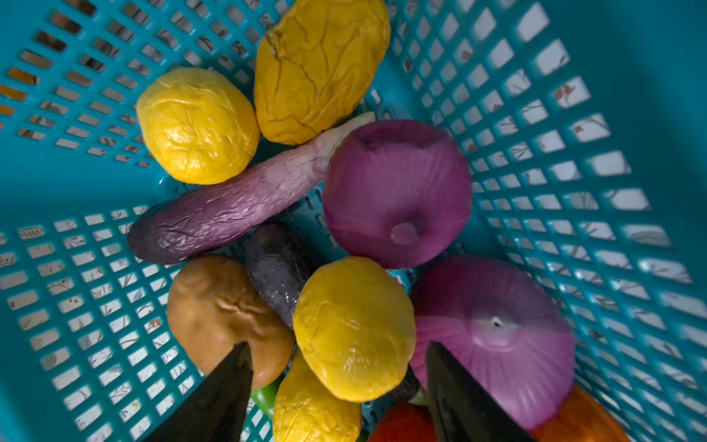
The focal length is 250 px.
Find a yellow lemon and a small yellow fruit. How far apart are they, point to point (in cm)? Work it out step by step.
Yellow lemon: at (354, 316), depth: about 9.6 cm
Small yellow fruit: at (195, 112), depth: about 11.9 cm
Gap across the image: about 11.2 cm
Depth gap = 11.9 - 9.6 = 2.3 cm
Distance = sqrt(gap across the image^2 + depth gap^2) = sqrt(11.2^2 + 2.3^2) = 11.4 cm
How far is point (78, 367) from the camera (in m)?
0.128
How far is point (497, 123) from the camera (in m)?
0.100
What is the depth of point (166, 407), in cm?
14.8
